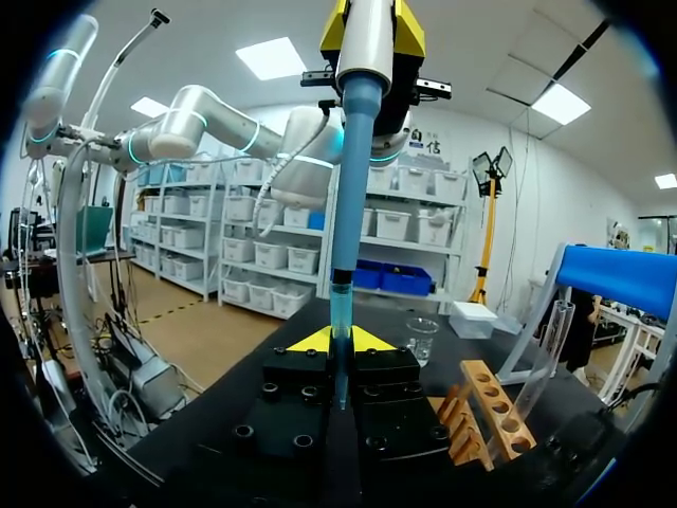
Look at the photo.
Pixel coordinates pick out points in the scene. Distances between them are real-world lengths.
Please estimate how far pixel <465, 312> lies from pixel <153, 276>. Reply in plain English.
The actual distance between pixel <465, 312> and pixel <153, 276> is close to 12.2ft.
Give me the depth of pixel <153, 276>. Reply in plain English.
From where the picture was taken, pixel <153, 276> is about 8.0ft away.
How far off is pixel <412, 303> from whoever took this picture? Reply in plain English.
By my estimate, pixel <412, 303> is 7.1ft from the camera.
